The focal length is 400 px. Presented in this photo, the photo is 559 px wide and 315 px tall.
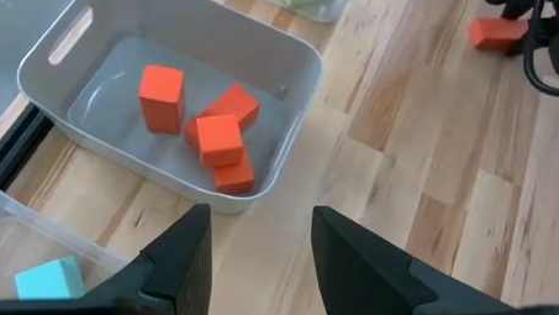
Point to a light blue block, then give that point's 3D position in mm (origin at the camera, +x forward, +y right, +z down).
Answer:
(47, 281), at (241, -149, 79)

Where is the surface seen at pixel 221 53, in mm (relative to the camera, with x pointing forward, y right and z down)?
(354, -52, -93)

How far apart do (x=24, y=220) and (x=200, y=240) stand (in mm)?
281

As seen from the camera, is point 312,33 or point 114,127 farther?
point 312,33

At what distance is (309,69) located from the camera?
12.62 inches

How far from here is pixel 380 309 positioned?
7.0 cm

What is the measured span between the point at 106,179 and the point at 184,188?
0.261 ft

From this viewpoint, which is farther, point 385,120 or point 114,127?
point 385,120

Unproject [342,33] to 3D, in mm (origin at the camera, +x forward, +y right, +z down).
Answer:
(422, 64, -128)

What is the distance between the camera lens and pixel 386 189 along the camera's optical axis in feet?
1.199

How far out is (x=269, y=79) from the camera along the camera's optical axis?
1.176 ft

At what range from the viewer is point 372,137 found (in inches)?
15.05

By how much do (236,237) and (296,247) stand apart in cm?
5.0

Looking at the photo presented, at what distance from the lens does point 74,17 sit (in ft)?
0.967

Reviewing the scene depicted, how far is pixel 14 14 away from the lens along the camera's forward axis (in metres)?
1.309

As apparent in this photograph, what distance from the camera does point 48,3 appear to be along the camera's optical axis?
4.423 feet

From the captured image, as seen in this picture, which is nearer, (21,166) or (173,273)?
(173,273)

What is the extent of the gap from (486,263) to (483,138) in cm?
12.0
